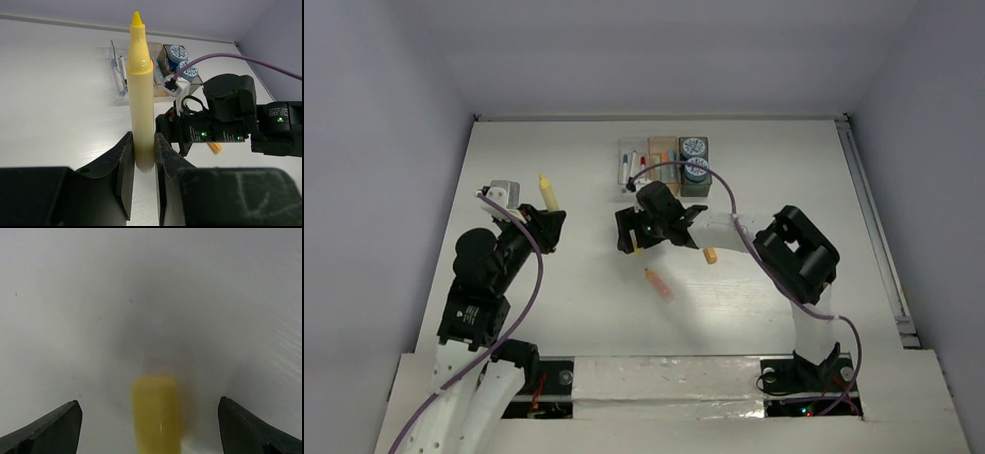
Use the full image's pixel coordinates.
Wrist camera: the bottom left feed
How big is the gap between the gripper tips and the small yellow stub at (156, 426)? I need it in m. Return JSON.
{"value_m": 0.014}
